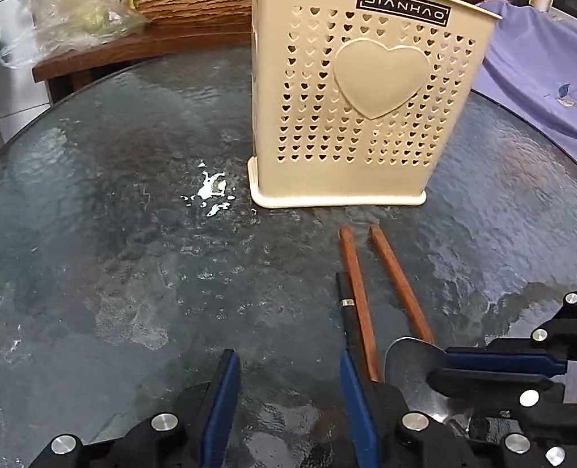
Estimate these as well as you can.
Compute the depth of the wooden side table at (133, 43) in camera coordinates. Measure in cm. around 57.7 cm
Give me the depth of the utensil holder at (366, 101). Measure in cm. around 18.5 cm
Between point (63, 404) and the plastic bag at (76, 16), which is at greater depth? the plastic bag at (76, 16)
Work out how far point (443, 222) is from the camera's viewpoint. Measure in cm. around 24.8 cm
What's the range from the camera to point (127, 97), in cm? around 37.0 cm
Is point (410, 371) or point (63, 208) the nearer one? point (410, 371)
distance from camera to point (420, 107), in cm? around 19.7 cm
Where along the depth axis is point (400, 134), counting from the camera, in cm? around 21.1 cm
